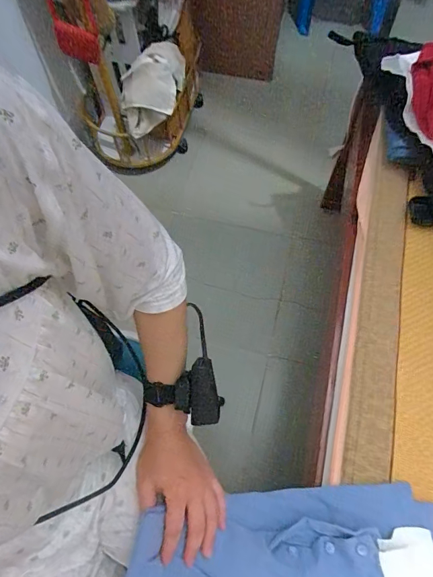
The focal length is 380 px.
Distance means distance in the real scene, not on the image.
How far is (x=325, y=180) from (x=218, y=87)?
503 millimetres

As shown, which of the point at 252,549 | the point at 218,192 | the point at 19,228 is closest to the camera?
the point at 19,228

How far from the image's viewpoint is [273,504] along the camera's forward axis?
46.5cm

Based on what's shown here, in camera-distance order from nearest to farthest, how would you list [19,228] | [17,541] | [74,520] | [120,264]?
1. [19,228]
2. [120,264]
3. [17,541]
4. [74,520]

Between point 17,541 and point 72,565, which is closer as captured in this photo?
point 17,541

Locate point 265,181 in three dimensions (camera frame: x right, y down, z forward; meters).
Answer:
(0.175, -0.380, 1.340)

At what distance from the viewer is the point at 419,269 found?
61.7cm

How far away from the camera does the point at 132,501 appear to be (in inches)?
16.86

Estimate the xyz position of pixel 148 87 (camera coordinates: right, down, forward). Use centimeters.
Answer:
(-18.8, -56.0, 105.1)

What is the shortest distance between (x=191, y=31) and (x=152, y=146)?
391 millimetres

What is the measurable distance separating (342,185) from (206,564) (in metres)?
1.034

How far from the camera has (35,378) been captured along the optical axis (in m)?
0.226

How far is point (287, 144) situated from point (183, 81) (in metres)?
0.401

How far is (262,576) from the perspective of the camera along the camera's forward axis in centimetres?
42.0

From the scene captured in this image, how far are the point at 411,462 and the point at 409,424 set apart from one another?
48 millimetres

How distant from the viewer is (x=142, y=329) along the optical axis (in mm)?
437

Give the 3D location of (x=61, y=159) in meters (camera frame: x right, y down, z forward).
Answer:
(-0.088, -0.073, 0.214)

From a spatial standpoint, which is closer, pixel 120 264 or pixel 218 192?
pixel 120 264

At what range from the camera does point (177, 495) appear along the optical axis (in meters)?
0.413

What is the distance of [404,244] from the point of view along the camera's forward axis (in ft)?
2.110

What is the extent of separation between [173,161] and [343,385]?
1.040 metres

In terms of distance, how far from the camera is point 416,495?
1.555 feet

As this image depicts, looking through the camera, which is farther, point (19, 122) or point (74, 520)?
point (74, 520)
